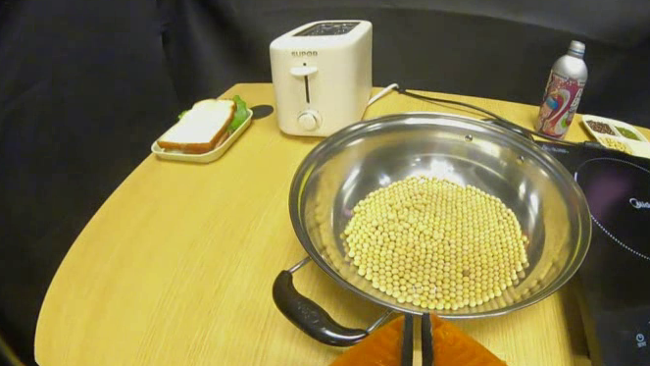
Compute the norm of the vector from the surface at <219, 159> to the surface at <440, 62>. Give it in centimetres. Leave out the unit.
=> 50.1
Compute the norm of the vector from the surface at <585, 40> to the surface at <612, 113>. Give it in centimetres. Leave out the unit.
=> 23.0
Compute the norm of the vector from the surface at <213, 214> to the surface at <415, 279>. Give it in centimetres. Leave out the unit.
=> 23.1
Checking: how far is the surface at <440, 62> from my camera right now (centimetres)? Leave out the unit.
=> 60.2
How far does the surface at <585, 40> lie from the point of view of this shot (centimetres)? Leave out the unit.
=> 45.0
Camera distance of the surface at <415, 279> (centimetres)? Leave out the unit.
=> 23.3
